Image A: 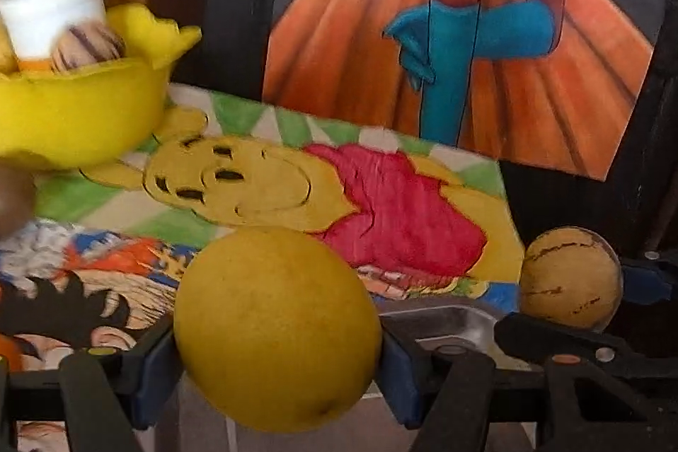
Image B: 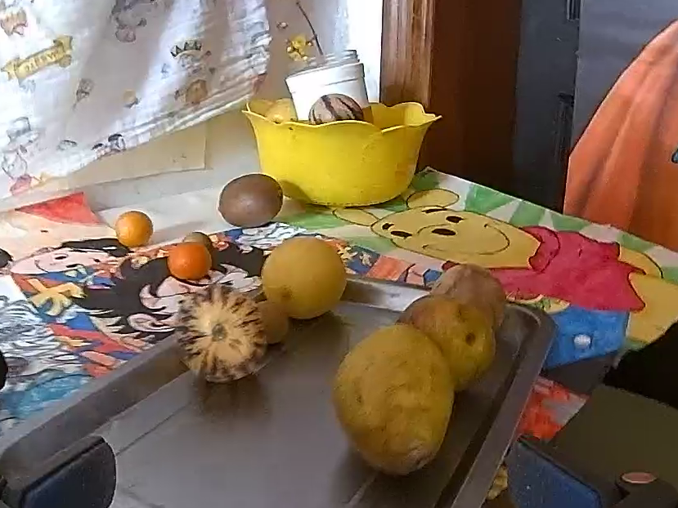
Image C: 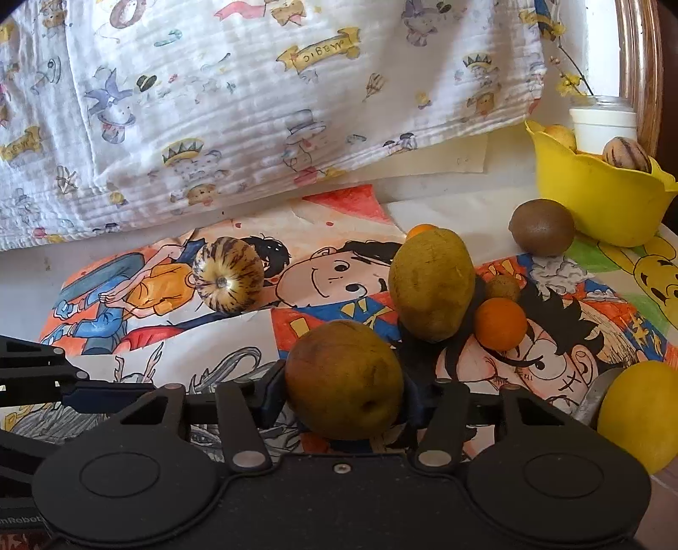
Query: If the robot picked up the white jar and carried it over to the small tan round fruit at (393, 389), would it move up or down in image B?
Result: Down
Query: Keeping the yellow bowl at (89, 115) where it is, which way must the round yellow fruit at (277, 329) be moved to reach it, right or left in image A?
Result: Left
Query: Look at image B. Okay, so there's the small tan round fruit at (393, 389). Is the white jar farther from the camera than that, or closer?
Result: Farther
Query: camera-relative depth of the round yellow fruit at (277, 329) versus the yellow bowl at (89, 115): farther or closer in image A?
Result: Closer
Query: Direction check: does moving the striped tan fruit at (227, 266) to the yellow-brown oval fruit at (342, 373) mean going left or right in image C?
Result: Right
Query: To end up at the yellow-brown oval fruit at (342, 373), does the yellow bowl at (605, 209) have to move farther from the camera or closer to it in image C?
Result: Closer
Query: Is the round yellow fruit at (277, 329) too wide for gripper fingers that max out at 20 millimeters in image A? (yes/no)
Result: Yes
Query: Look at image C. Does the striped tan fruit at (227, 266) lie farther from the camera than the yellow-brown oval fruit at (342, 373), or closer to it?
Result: Farther
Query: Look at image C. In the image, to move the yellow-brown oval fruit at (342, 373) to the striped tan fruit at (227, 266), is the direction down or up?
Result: Up
